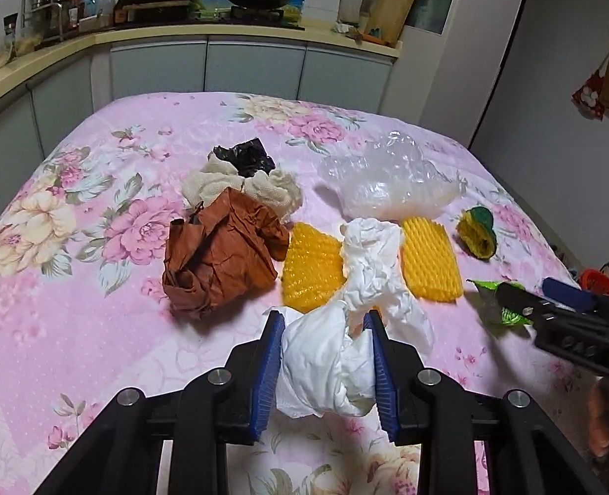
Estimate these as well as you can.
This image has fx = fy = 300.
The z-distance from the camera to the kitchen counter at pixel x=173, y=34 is 78.1 centimeters.
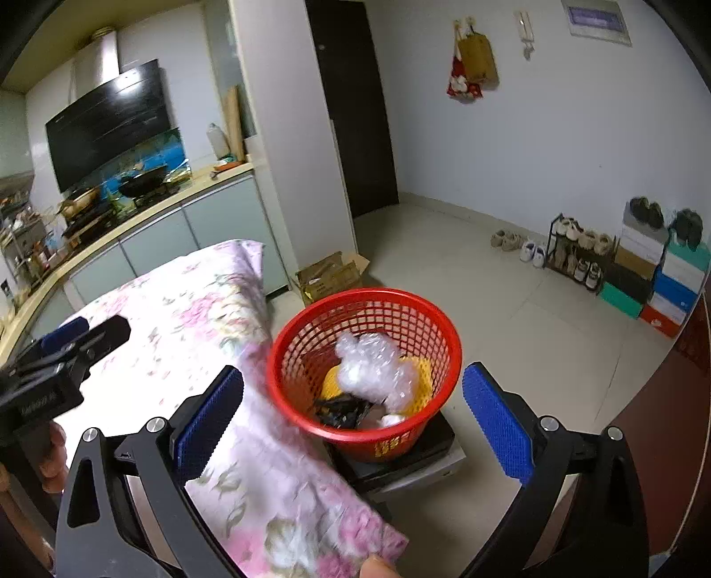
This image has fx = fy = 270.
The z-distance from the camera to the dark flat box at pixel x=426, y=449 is 35.0 centimeters.
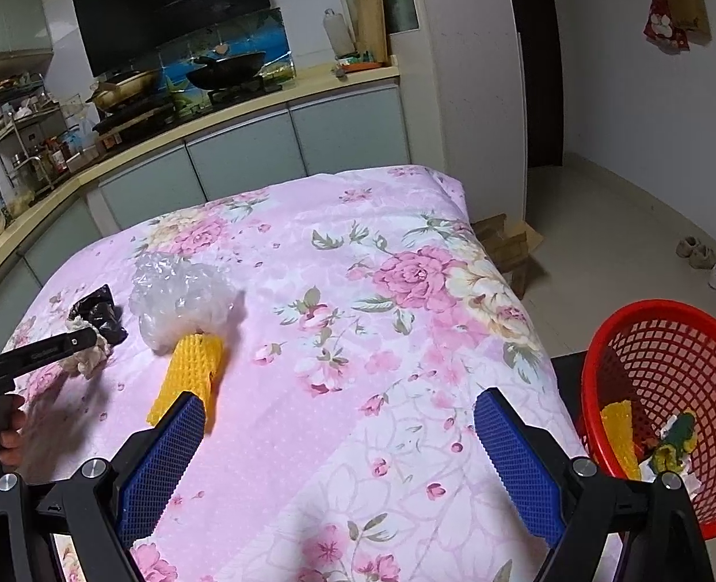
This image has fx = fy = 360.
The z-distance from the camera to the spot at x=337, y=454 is 18.0 centimeters.
